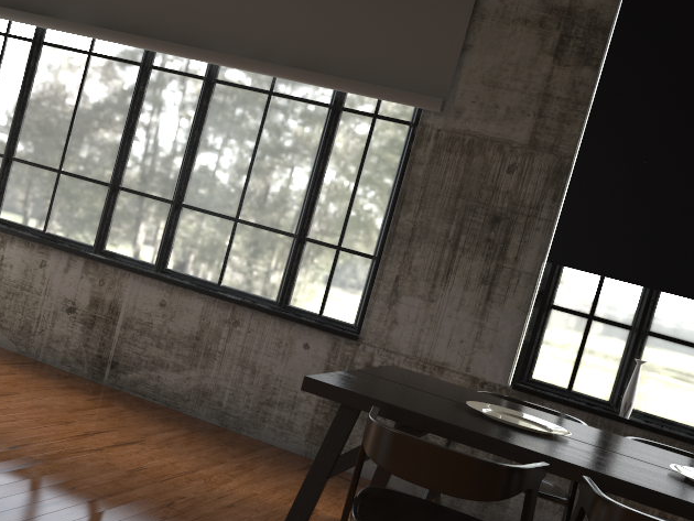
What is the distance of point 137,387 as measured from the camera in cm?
781

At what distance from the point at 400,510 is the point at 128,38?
5115 millimetres

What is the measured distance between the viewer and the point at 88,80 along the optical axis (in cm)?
826

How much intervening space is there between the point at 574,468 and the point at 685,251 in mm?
3094

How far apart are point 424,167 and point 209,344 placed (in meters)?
2.16

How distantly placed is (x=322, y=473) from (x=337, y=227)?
10.9ft

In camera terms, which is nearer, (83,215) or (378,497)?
(378,497)

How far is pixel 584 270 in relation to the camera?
6.88 metres

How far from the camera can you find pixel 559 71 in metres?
7.01

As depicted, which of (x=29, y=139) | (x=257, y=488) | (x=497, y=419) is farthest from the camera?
(x=29, y=139)

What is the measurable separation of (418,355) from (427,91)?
6.30 feet

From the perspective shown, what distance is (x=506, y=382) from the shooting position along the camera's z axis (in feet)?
22.8

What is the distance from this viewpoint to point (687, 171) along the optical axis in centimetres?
672

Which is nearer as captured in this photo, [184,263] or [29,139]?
[184,263]

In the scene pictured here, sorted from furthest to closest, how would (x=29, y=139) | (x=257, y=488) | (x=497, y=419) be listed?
(x=29, y=139)
(x=257, y=488)
(x=497, y=419)

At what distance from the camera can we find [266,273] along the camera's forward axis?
766 centimetres

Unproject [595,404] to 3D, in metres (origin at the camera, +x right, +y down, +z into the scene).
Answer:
(1.71, 1.00, 6.83)

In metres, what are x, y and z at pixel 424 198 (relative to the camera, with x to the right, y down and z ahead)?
(0.56, -0.45, 7.22)

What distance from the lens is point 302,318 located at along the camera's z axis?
24.4ft

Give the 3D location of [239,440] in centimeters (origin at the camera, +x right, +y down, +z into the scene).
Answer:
(-81, 136, 730)

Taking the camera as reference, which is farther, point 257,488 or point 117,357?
point 117,357

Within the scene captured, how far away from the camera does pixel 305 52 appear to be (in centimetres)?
753

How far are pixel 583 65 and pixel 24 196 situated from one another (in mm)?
4728
